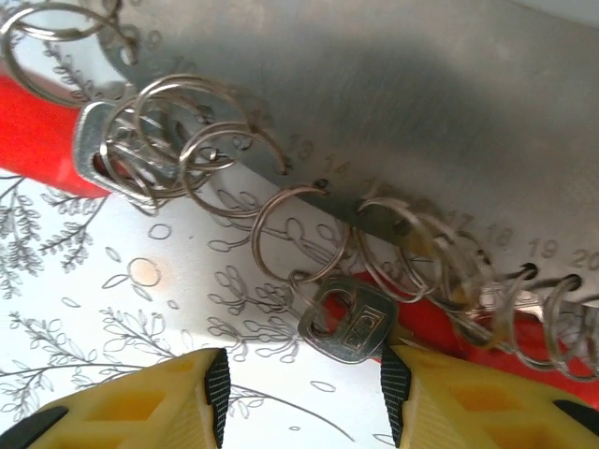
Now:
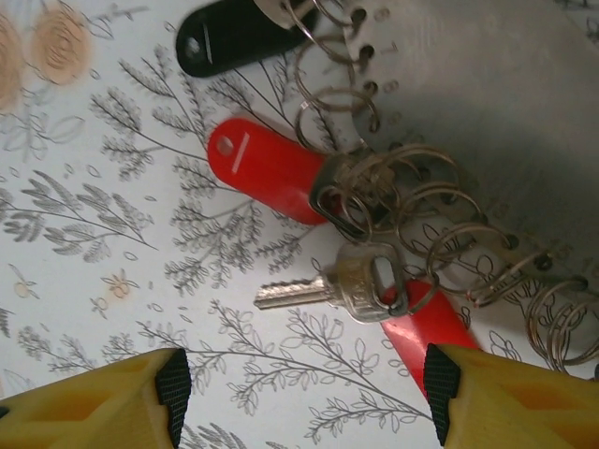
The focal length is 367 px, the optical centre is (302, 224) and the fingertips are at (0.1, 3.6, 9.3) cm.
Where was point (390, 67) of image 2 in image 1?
out of view
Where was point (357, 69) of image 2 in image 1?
out of view
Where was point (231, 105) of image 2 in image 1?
out of view
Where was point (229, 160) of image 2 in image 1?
out of view
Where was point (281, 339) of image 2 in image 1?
[102, 343]
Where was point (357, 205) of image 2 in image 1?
[136, 165]
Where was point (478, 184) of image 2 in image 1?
[273, 120]
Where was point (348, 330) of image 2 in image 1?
[170, 323]
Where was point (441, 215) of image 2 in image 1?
[238, 165]
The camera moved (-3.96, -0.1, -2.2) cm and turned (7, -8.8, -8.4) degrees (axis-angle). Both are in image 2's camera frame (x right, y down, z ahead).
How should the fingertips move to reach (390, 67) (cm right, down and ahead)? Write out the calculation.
In image 1: out of view, so can't triangulate
Depth by eye ≈ 10.1 cm
Right of the camera = (x - centre x) · depth / focal length = (390 - 302) · 10.1 / 367 = 2.4 cm
Down from the camera = (y - centre y) · depth / focal length = (67 - 224) · 10.1 / 367 = -4.3 cm
From the fingertips = (right, down, depth) - fingertips = (2.4, -4.3, 10.1) - (0.1, 3.6, 9.3) = (2.3, -7.9, 0.8) cm
Would the fingertips close on that exact spot? no
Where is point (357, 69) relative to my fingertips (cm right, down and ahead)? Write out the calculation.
In image 1: out of view, so can't triangulate
Depth by eye ≈ 10.4 cm
Right of the camera = (x - centre x) · depth / focal length = (357 - 302) · 10.4 / 367 = 1.6 cm
Down from the camera = (y - centre y) · depth / focal length = (69 - 224) · 10.4 / 367 = -4.4 cm
From the fingertips = (right, down, depth) - fingertips = (1.6, -4.4, 10.4) - (0.1, 3.6, 9.3) = (1.5, -8.0, 1.1) cm
Would the fingertips close on that exact spot? no
